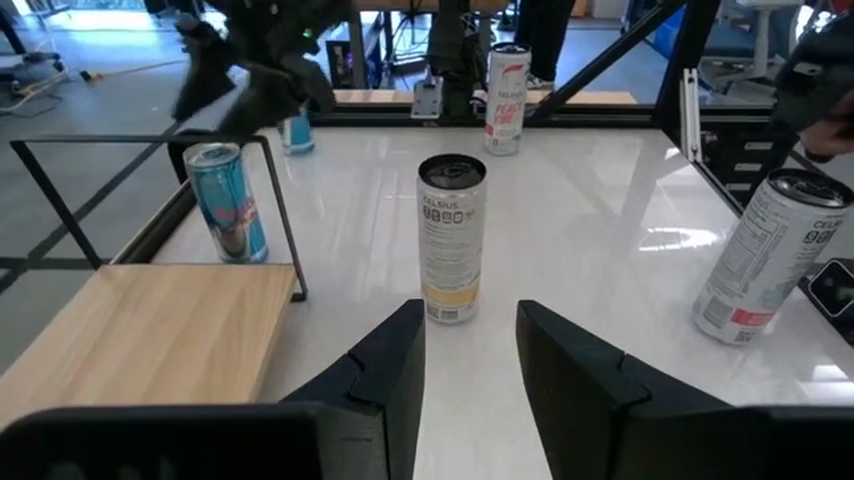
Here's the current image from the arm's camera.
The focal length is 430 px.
Q1. How far does the hand need to go straight ahead to be even with the tall can at [798, 207]? Measure in millimetres. Just the number.
A1. 208

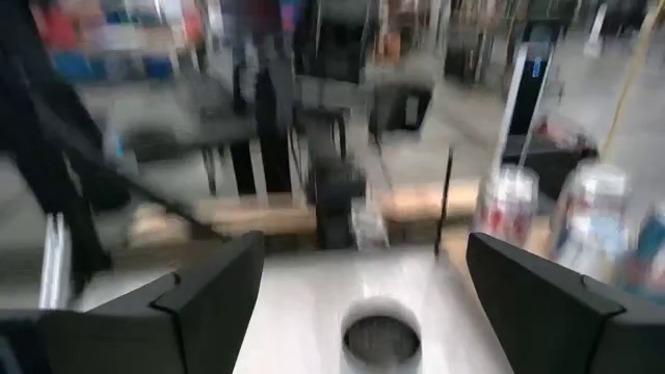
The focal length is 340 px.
Q2. How far does the hand need to go straight ahead to be even with the Coke can at [506, 207]? Measure in millimetres. Just the number.
A2. 244

